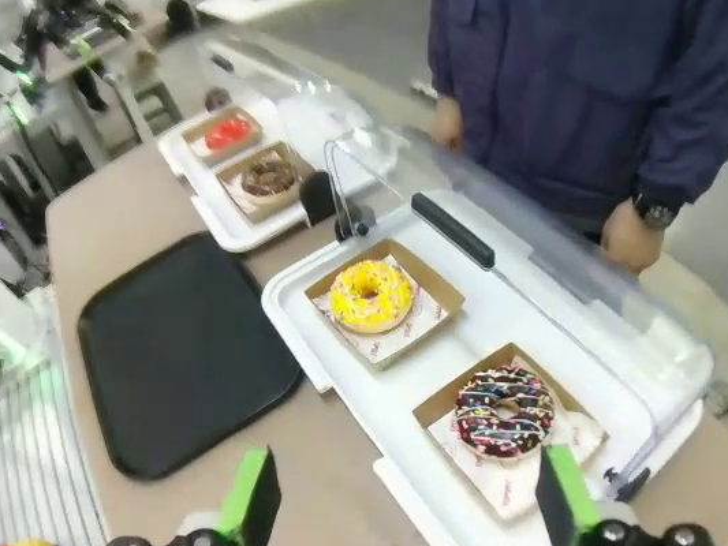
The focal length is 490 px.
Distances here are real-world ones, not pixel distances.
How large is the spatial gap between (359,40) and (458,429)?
2558 mm

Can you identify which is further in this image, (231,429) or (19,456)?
(19,456)

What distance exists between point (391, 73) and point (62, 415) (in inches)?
96.31

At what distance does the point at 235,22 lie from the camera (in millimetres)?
1496

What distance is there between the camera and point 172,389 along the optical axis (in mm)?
550

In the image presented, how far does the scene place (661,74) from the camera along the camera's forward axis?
0.461 meters

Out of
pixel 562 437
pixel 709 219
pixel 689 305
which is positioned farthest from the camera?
pixel 709 219

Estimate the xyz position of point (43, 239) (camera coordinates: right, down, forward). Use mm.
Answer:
(-1643, -195, 2156)

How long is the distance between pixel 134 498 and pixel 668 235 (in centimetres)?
179.6

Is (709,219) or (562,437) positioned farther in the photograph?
(709,219)

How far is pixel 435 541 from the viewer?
0.365 m

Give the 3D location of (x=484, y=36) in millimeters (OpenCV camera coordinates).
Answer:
(152, -311, 581)

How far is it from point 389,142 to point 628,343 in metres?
0.314

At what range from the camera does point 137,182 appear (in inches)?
34.80

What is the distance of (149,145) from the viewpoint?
980 millimetres

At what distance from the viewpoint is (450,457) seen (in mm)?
429

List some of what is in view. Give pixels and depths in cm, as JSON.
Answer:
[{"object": "black tray", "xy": [185, 358], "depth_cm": 58.0}, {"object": "cardboard holder", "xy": [439, 400], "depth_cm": 45.5}, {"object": "sprinkled chocolate donut", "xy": [506, 411], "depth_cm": 41.9}]

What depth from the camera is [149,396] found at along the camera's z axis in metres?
0.551
